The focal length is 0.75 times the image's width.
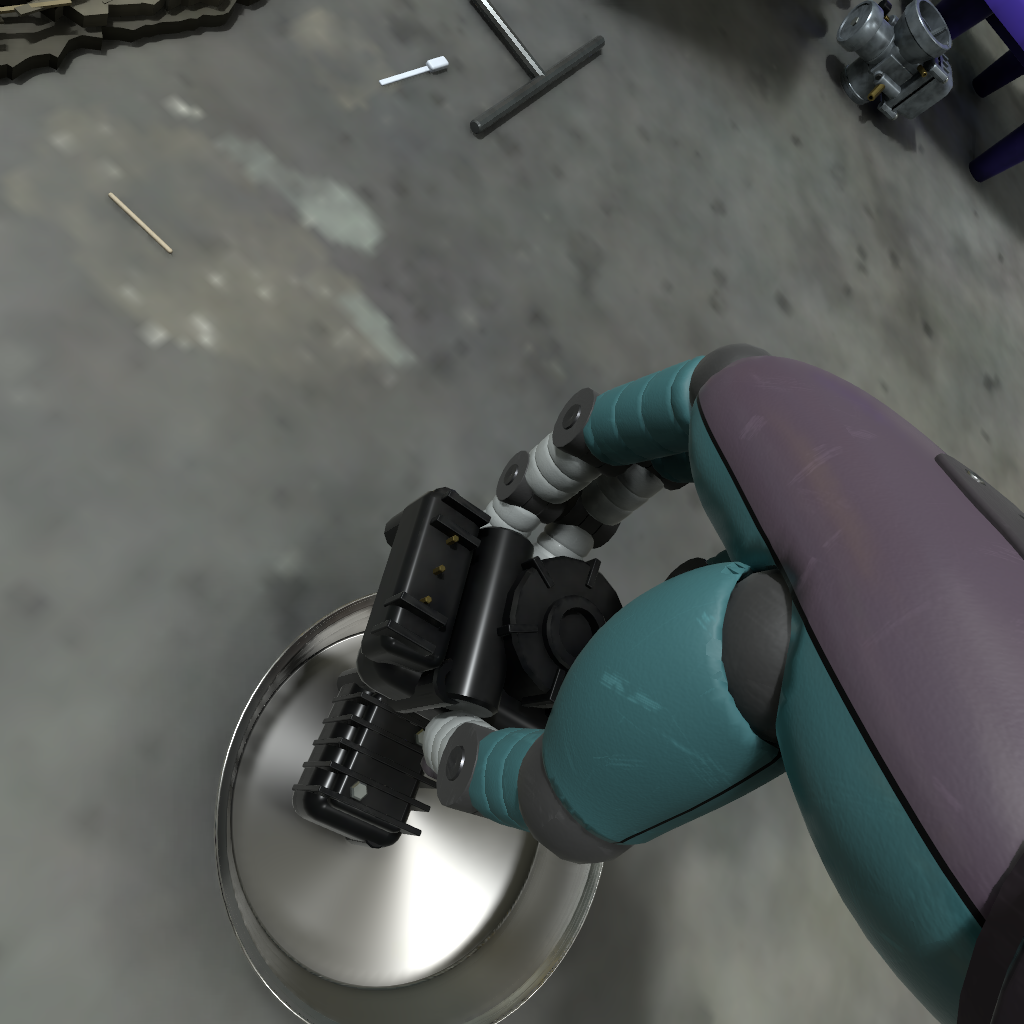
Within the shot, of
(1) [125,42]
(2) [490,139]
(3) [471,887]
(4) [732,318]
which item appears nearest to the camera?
(3) [471,887]

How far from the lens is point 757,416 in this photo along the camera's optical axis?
11.5 cm

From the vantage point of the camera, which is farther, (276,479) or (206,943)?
(276,479)

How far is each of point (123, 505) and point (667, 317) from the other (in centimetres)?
32.5

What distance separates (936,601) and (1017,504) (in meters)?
0.687

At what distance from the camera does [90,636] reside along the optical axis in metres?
0.265

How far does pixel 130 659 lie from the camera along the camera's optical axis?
0.269 metres

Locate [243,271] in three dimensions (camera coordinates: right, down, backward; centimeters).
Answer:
(-11.4, -10.2, -33.1)

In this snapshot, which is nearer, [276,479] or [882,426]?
[882,426]

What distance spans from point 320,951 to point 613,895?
0.452ft

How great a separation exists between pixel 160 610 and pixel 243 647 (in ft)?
0.105

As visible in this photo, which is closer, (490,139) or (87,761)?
(87,761)

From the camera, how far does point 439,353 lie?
37.5 centimetres

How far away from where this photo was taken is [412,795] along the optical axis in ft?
0.864

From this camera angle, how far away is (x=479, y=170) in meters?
0.422

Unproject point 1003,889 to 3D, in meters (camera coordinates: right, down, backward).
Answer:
(0.040, 0.031, -0.063)

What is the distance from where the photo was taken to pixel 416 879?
28.9 cm

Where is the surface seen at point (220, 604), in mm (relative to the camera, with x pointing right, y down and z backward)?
(-108, 34, -290)

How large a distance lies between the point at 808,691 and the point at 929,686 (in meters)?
0.013

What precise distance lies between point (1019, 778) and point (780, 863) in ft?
1.262

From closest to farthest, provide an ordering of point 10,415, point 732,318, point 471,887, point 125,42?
point 10,415 < point 471,887 < point 125,42 < point 732,318

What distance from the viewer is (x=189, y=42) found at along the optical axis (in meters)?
0.347

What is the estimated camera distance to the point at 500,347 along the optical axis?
39.7 centimetres
